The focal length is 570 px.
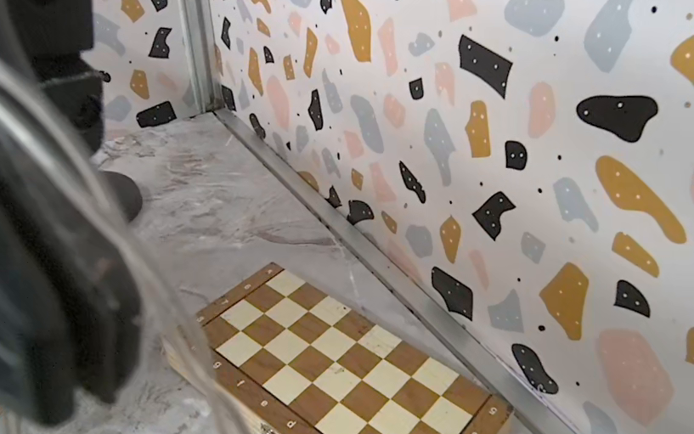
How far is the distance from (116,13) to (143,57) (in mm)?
62

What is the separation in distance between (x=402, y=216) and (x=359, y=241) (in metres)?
0.071

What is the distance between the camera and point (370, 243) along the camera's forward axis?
61.2 cm

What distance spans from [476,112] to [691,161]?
161mm

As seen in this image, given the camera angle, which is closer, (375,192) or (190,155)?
(375,192)

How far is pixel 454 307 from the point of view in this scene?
0.526 meters

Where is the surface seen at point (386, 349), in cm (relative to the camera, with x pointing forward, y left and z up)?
(42.8, -3.0, -9.6)

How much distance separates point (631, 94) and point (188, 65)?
0.678 meters

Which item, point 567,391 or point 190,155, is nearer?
point 567,391

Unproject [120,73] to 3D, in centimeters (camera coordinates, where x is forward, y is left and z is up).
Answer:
(82.5, 32.1, 18.4)

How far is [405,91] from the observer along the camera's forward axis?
1.667 feet

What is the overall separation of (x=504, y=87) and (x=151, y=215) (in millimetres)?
397

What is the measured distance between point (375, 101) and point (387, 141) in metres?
0.036

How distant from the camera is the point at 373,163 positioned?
58.4 cm

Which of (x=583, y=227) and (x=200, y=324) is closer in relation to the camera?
(x=583, y=227)

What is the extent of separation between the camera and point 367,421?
0.374 meters

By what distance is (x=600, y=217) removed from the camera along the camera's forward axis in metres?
0.372

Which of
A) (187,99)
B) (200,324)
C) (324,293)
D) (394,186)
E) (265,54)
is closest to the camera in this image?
(200,324)

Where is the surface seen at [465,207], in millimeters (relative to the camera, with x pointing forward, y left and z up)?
(482, -98, 5)

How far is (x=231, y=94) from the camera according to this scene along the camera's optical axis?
2.817 feet

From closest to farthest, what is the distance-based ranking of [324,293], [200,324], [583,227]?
1. [583,227]
2. [200,324]
3. [324,293]

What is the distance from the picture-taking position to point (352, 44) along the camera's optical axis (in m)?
0.557

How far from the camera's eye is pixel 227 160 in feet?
2.386
